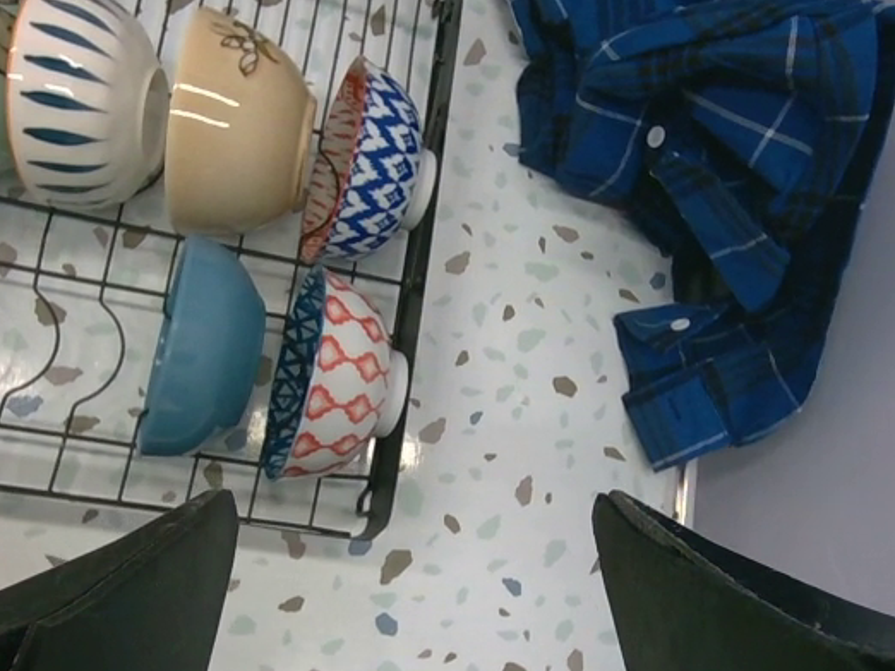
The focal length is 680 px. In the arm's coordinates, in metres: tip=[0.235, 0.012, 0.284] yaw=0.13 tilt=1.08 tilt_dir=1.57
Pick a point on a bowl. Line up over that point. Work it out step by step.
Bowl: at (211, 332)
Going straight down, the gripper lands at: (310, 530)
Offset right in the picture ≈ -0.055 m
Offset up in the picture ≈ 0.085 m
Picture right, in the arm's axes = (cos(yaw), sin(yaw)) = (cos(0.13), sin(0.13)) = (0.992, 0.130)
Picture up, in the arm's axes = (-sin(yaw), cos(yaw)) = (-0.130, 0.992)
Move = offset right × picture right + offset up × picture up = -0.055 × (0.992, 0.130) + 0.085 × (-0.130, 0.992) = (-0.066, 0.077) m
Target = tip + move = (0.235, 0.012) + (-0.066, 0.077) = (0.169, 0.089) m
Distance to move = √((-0.066)² + 0.077²) = 0.101 m
Lined up already (within 0.02 m)? 0.101 ≥ 0.02, so no
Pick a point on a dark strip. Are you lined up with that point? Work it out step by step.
Dark strip: at (52, 64)
Going straight down, the gripper lands at: (310, 530)
Offset right in the picture ≈ -0.133 m
Offset up in the picture ≈ 0.204 m
Picture right, in the arm's axes = (cos(yaw), sin(yaw)) = (cos(0.13), sin(0.13)) = (0.992, 0.130)
Picture up, in the arm's axes = (-sin(yaw), cos(yaw)) = (-0.130, 0.992)
Move = offset right × picture right + offset up × picture up = -0.133 × (0.992, 0.130) + 0.204 × (-0.130, 0.992) = (-0.158, 0.185) m
Target = tip + move = (0.235, 0.012) + (-0.158, 0.185) = (0.077, 0.197) m
Distance to move = √((-0.158)² + 0.185²) = 0.243 m
Lined up (within 0.02 m)? 0.243 ≥ 0.02, so no
